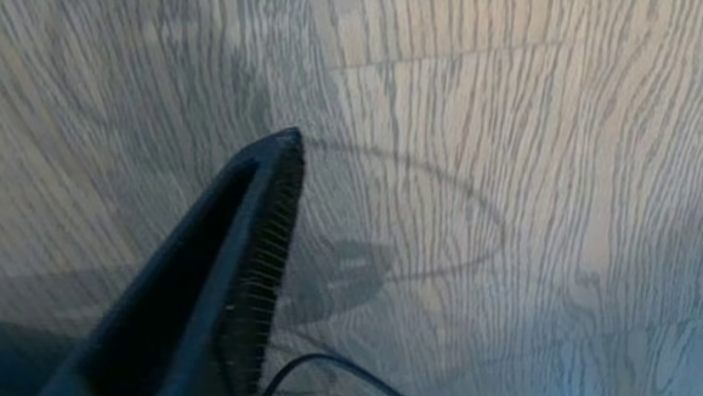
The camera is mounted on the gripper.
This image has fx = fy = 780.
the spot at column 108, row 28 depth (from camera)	36.0 cm
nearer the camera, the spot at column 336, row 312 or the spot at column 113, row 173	the spot at column 113, row 173
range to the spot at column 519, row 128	41.8 cm
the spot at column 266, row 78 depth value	38.4 cm
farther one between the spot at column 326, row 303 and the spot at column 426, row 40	the spot at column 326, row 303
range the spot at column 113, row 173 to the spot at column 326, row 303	17.0 cm
